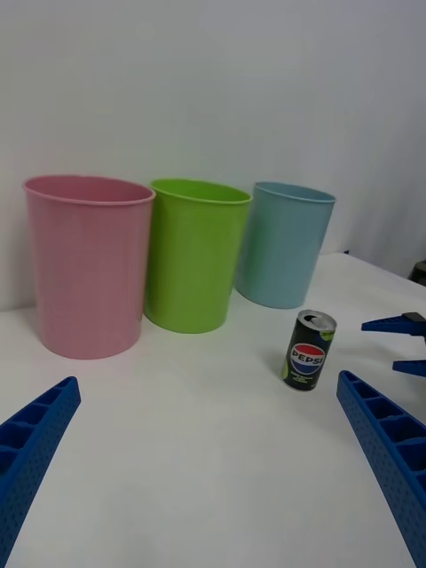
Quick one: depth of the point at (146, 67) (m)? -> It's about 0.502m away.
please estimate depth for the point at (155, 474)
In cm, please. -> It's roughly 32.7cm from the lens.
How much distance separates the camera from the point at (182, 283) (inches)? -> About 20.5in.
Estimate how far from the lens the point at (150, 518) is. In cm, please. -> That's 29.0cm.
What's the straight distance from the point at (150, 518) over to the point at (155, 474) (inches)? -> Around 1.6in, point to point.
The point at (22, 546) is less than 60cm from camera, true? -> Yes
